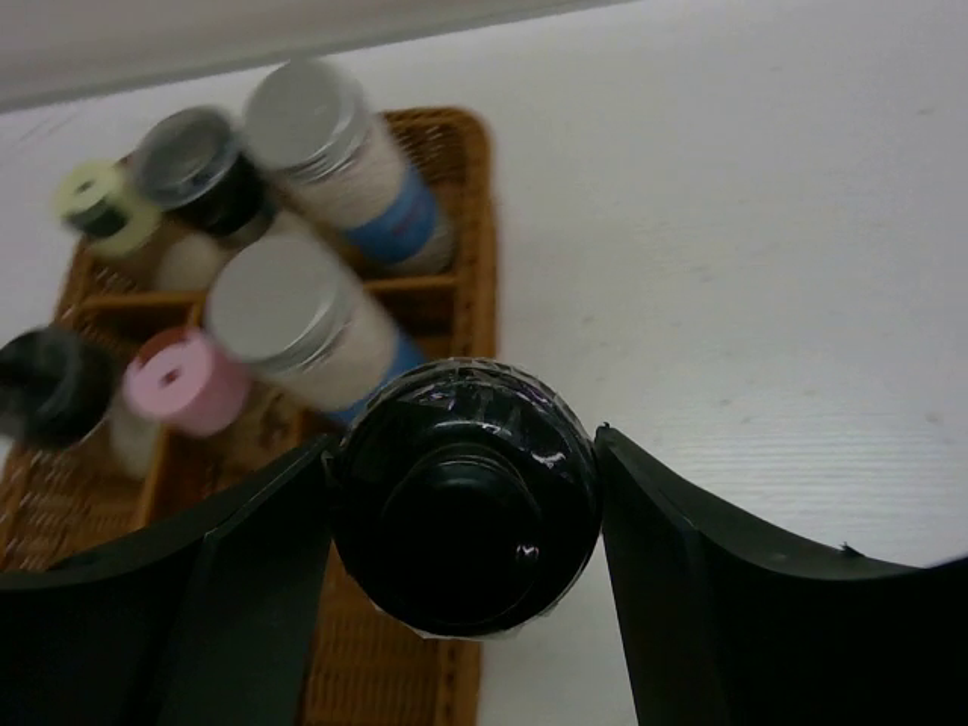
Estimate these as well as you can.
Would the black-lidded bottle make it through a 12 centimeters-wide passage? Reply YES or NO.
YES
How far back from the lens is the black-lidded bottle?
11.0 centimeters
